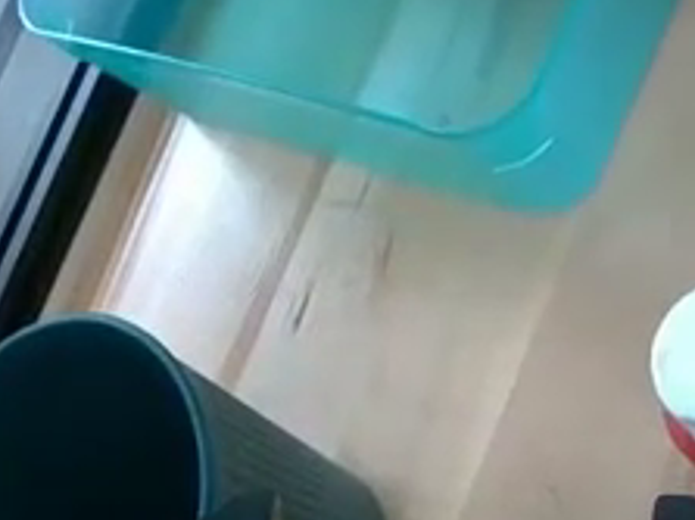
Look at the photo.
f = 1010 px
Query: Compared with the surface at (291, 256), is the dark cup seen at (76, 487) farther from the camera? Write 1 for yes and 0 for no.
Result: 0
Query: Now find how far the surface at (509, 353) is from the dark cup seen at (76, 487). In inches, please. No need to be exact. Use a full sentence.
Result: The real-world distance between the dark cup seen at (76, 487) and the surface at (509, 353) is approximately 5 inches.
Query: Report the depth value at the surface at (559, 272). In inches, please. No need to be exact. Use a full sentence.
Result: In this image, the depth of the surface at (559, 272) is roughly 11 inches.
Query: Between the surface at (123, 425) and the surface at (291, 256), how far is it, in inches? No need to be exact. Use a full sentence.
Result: The straight-line distance between the surface at (291, 256) and the surface at (123, 425) is 4 inches.
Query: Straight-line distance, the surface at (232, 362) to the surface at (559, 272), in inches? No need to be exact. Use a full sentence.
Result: The straight-line distance between the surface at (232, 362) and the surface at (559, 272) is 4 inches.
